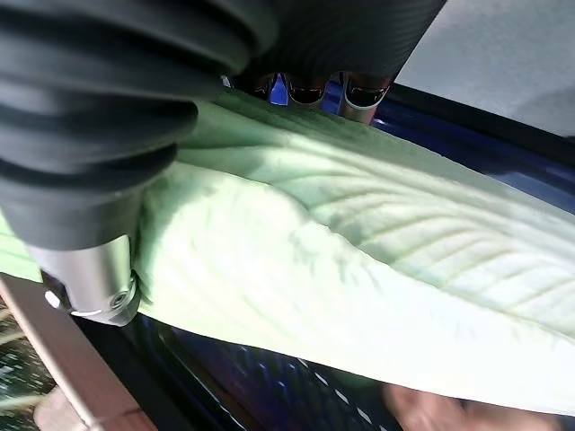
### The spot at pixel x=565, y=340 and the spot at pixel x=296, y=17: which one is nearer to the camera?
The spot at pixel x=296, y=17.

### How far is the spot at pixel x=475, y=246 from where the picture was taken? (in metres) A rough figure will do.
Around 0.09 meters.

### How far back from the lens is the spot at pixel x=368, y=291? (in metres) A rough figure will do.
Around 0.08 meters.

